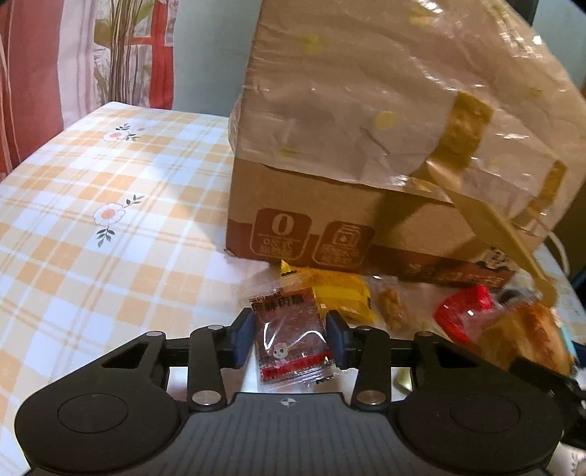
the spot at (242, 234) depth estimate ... 17.9 centimeters
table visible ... Y
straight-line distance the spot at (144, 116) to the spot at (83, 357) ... 36.5 centimeters
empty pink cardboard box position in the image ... not found
